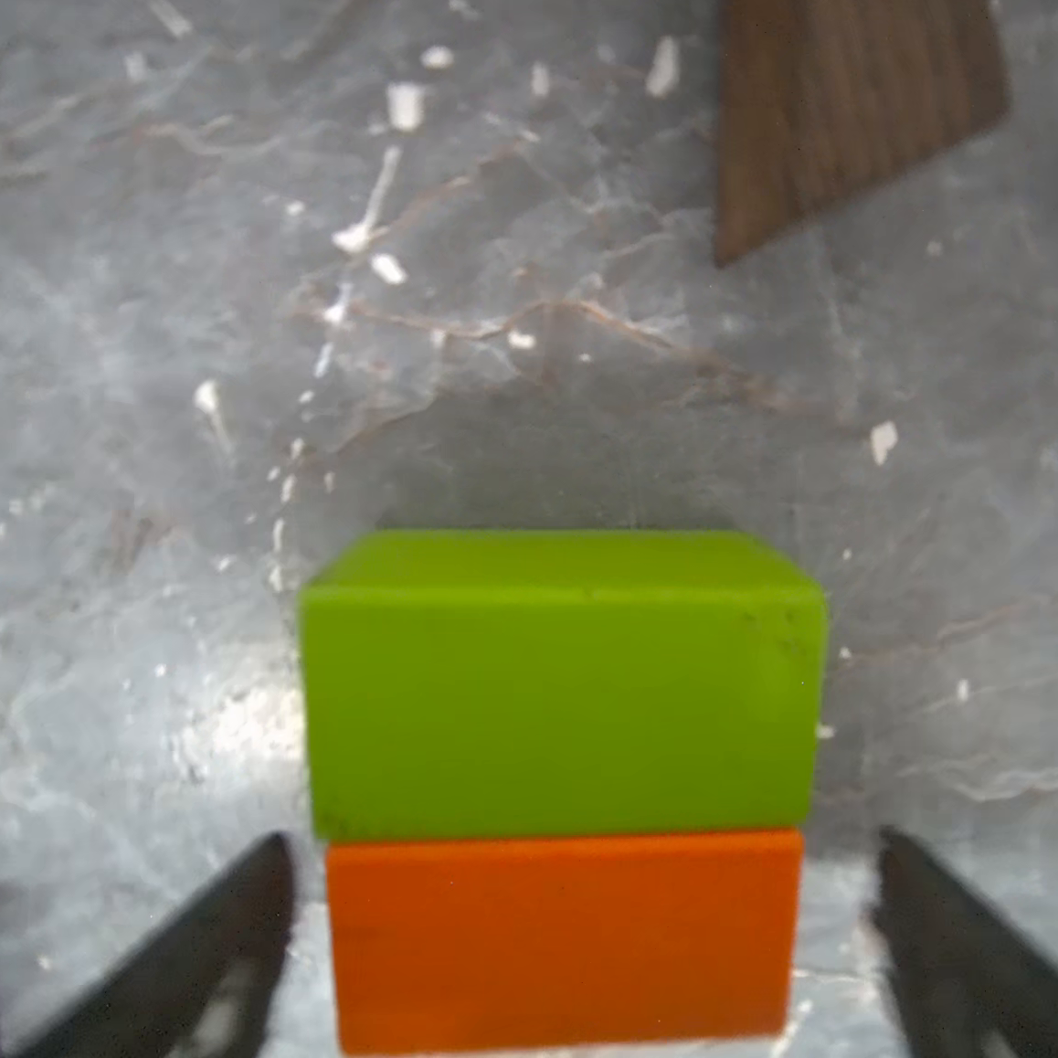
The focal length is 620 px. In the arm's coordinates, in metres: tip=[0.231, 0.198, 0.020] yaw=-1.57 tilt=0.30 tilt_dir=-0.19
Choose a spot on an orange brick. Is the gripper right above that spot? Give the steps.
Orange brick: pixel (566, 941)
Spot straight below the gripper: (602, 861)
Offset right in the picture ≈ -0.005 m
Offset up in the picture ≈ 0.004 m
Picture right, in the arm's axes = (cos(yaw), sin(yaw)) = (cos(-1.57), sin(-1.57)) = (0.001, -1.000)
Picture up, in the arm's axes = (-sin(yaw), cos(yaw)) = (1.000, 0.001)
Move = offset right × picture right + offset up × picture up = -0.005 × (0.001, -1.000) + 0.004 × (1.000, 0.001) = (0.004, 0.005) m
New position = tip + move = (0.231, 0.198) + (0.004, 0.005) = (0.235, 0.203) m
Distance to move = √(0.004² + 0.005²) = 0.006 m
Lined up (within 0.02 m)? 0.006 < 0.02, so yes
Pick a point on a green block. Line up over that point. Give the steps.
Green block: pixel (554, 682)
Spot straight below the gripper: (602, 861)
Offset right in the picture ≈ -0.007 m
Offset up in the picture ≈ 0.036 m
Picture right, in the arm's axes = (cos(yaw), sin(yaw)) = (cos(-1.57), sin(-1.57)) = (0.001, -1.000)
Picture up, in the arm's axes = (-sin(yaw), cos(yaw)) = (1.000, 0.001)
Move = offset right × picture right + offset up × picture up = -0.007 × (0.001, -1.000) + 0.036 × (1.000, 0.001) = (0.036, 0.007) m
New position = tip + move = (0.231, 0.198) + (0.036, 0.007) = (0.267, 0.205) m
Distance to move = √(0.036² + 0.007²) = 0.037 m
Lined up before moving (within 0.02 m)? 0.037 ≥ 0.02, so no
